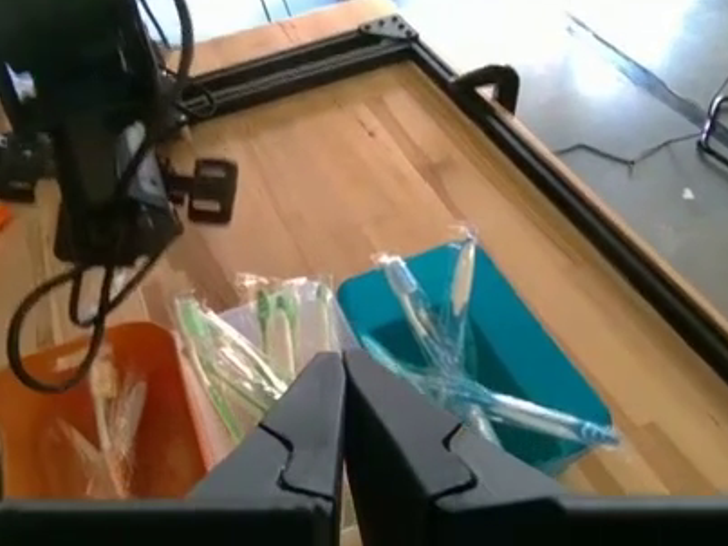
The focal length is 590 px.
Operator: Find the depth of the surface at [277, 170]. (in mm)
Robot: 647 millimetres
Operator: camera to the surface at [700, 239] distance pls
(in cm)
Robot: 169.1 centimetres
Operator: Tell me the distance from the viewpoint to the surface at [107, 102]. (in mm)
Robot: 311 millimetres
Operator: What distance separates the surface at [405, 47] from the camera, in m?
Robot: 0.769 metres
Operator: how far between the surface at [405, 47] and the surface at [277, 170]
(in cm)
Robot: 26.3 centimetres
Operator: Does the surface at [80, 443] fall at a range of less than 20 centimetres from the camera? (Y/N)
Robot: N
